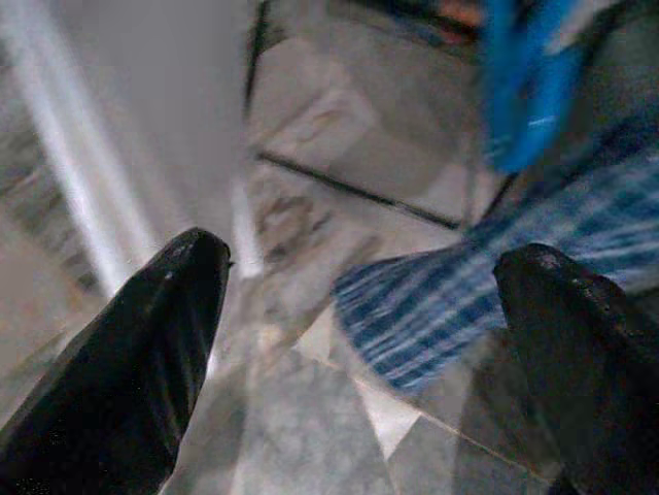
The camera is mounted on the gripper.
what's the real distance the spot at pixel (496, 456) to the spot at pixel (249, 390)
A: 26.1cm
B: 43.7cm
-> B
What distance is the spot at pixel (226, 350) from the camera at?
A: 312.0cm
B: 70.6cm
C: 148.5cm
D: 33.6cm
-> B
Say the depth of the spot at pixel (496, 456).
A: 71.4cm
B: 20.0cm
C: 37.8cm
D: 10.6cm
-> A
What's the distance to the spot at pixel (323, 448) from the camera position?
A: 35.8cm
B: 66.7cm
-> B
